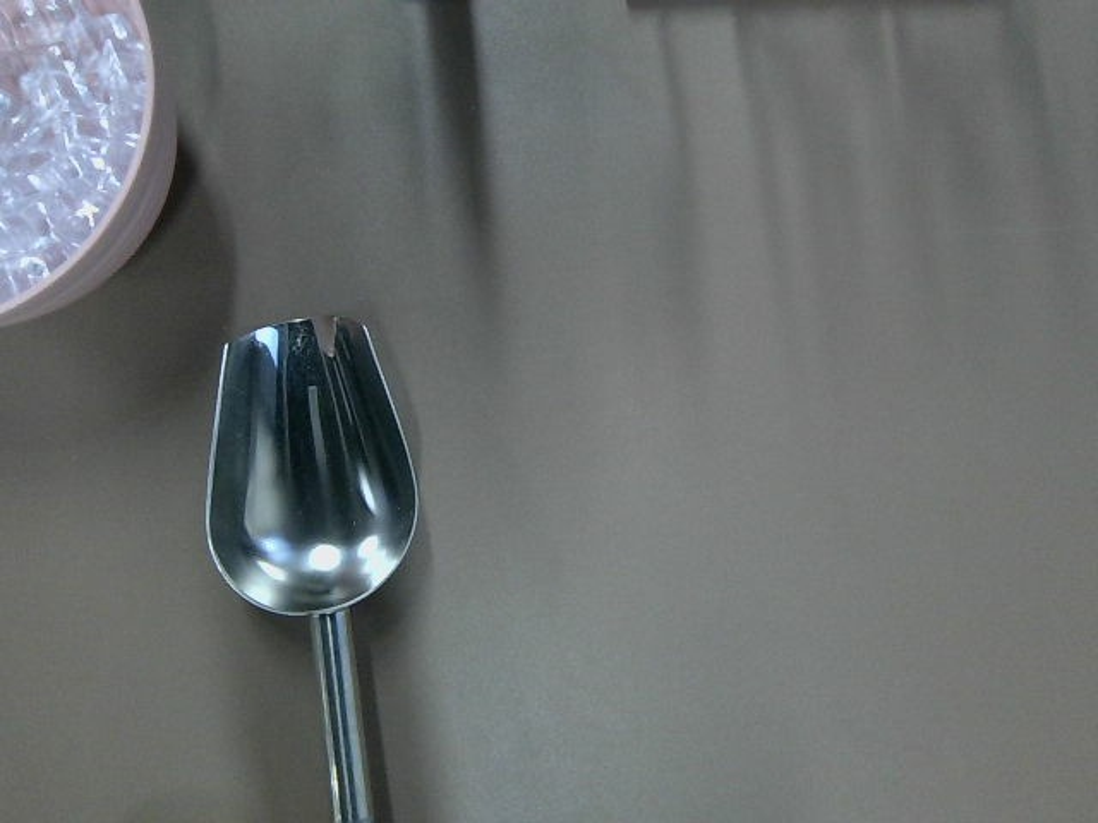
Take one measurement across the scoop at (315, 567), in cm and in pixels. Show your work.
Actual size: about 8.0 cm
Opposite edges: (215, 561), (390, 573)
Size in the image = sqrt((390 - 215)^2 + (573 - 561)^2) = 175 px
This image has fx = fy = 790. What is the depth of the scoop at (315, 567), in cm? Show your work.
Depth = focal length * actual size / size in the image = 790 * 8.0 / 175 = 36.1 cm
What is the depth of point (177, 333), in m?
0.409
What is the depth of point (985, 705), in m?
0.423
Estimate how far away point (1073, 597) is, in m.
0.428
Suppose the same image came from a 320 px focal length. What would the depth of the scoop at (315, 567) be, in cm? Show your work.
Depth = focal length * actual size / size in the image = 320 * 8.0 / 175 = 14.6 cm
